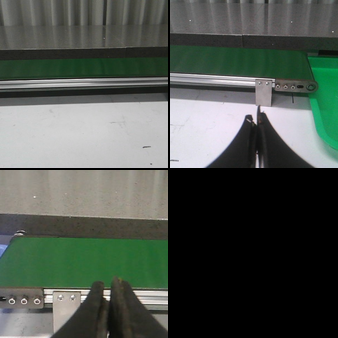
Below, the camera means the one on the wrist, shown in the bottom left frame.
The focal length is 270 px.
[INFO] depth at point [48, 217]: 504 mm
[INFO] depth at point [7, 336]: 366 mm
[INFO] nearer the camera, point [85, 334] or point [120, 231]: point [85, 334]
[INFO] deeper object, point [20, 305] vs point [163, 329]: point [20, 305]
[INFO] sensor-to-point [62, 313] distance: 347 mm
